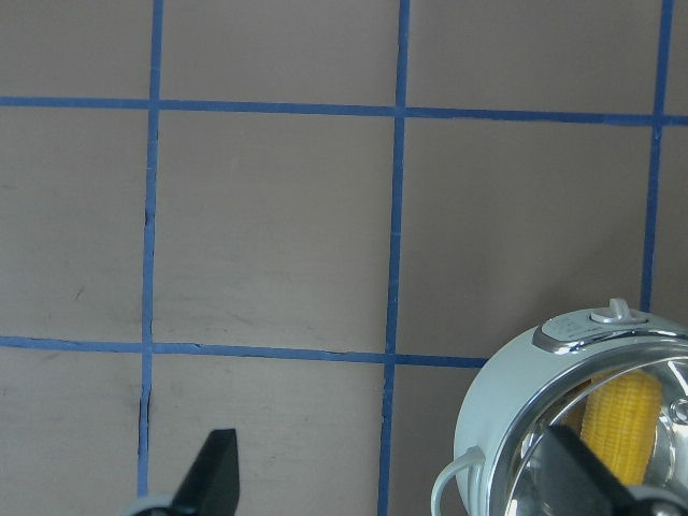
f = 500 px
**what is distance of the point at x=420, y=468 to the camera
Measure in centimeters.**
About 48.4 cm.

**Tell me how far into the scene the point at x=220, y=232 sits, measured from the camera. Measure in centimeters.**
About 48.5 cm.

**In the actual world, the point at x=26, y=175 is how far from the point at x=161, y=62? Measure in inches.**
About 6.9 in.

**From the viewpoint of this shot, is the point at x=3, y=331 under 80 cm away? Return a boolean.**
True

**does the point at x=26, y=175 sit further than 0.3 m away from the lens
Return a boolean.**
True

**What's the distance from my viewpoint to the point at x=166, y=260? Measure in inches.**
About 19.2 in.

